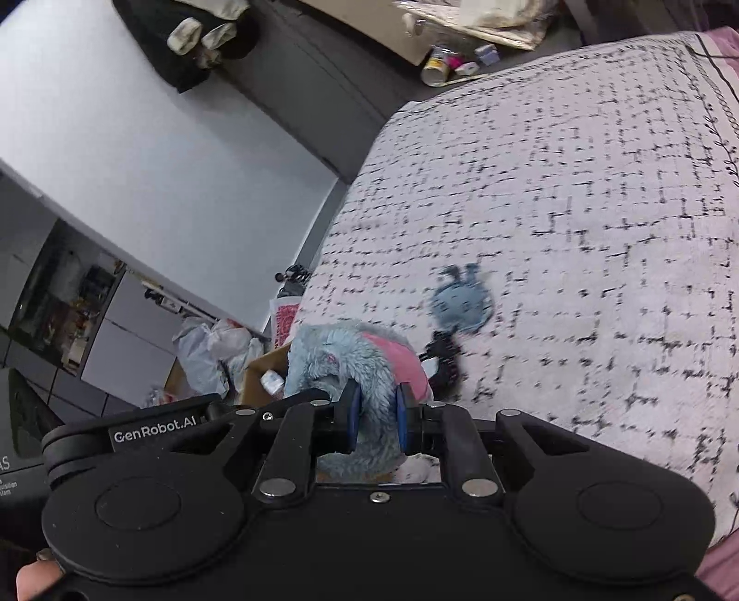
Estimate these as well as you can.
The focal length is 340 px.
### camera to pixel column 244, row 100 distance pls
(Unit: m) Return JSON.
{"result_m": 1.321}

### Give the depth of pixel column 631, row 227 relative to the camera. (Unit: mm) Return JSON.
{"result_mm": 232}

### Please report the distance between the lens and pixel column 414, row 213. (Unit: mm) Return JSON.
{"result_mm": 460}

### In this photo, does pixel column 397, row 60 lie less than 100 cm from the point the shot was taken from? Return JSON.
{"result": true}

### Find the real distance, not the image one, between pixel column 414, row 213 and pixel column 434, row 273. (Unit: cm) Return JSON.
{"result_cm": 12.0}

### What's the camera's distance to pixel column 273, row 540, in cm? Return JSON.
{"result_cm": 4.3}

